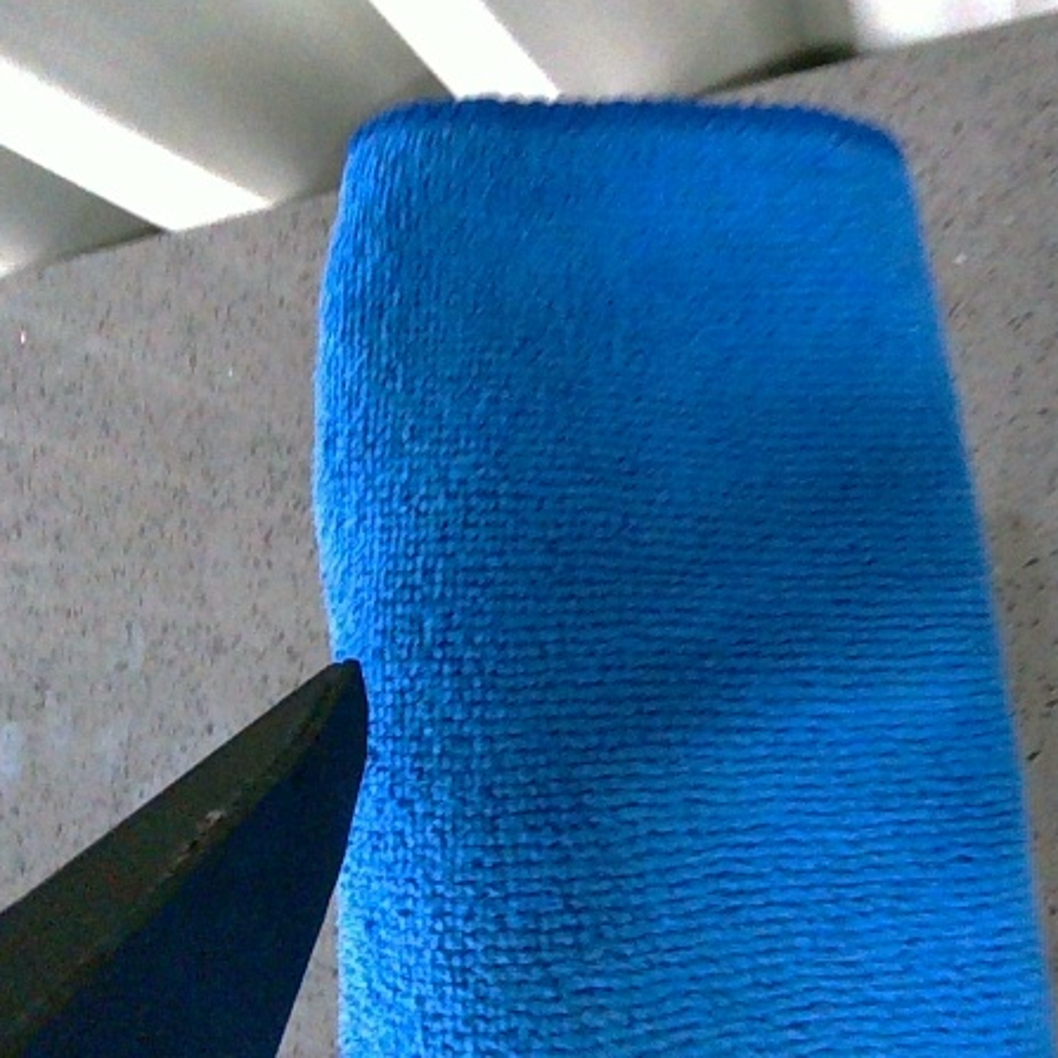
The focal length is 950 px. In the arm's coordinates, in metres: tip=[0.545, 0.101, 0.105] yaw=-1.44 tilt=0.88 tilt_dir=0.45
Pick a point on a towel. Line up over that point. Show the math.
Towel: pixel (654, 633)
Where the gripper would land: (798, 727)
Error right in the image ≈ -0.018 m
Error up in the image ≈ 0.012 m
Image right, in the arm's axes = (cos(yaw), sin(yaw)) = (cos(-1.44), sin(-1.44)) = (0.130, -0.991)
Image up, in the arm's axes = (-sin(yaw), cos(yaw)) = (0.991, 0.130)
Move = error right * image right + error up * image up = -0.018 * (0.130, -0.991) + 0.012 * (0.991, 0.130) = (0.010, 0.019) m
New position = tip + move = (0.545, 0.101) + (0.010, 0.019) = (0.555, 0.120) m
Length of the move = sqrt(0.010^2 + 0.019^2) = 0.021 m
Lined up before the move (within 0.02 m)? 0.021 >= 0.02, so no
